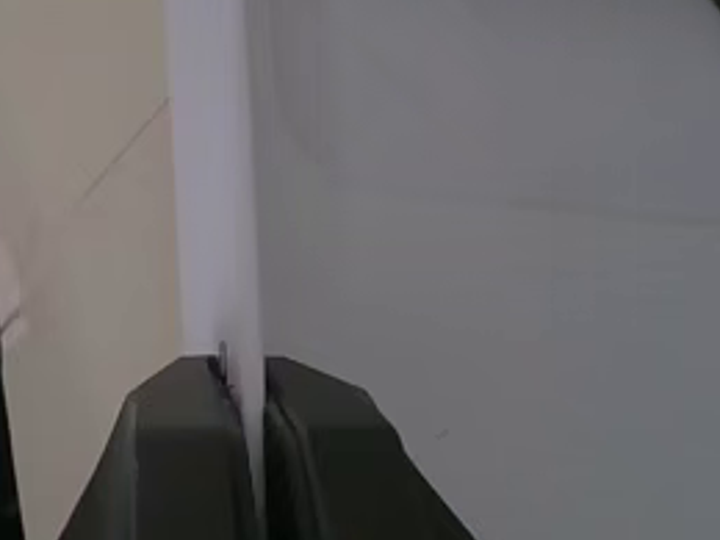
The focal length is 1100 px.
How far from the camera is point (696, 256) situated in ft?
0.450

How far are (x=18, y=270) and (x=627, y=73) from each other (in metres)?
0.489

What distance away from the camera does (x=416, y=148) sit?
12.3 cm

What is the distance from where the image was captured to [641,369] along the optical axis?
12.8 centimetres

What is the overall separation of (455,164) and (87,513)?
0.216 feet

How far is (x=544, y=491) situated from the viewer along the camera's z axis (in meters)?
0.116

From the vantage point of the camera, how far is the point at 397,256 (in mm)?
118

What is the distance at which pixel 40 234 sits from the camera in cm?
53.2

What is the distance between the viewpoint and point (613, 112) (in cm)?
13.8

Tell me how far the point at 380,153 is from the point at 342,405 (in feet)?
0.154

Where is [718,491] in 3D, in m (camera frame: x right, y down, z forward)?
(0.038, 0.024, 0.126)

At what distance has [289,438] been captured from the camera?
0.076 meters

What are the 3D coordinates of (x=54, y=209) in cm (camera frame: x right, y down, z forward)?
(-14.5, -2.9, 50.6)

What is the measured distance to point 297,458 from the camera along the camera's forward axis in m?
0.074

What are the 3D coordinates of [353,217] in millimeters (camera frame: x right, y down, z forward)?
(-1, -5, 118)

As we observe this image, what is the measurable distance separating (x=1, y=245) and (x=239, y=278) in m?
0.549
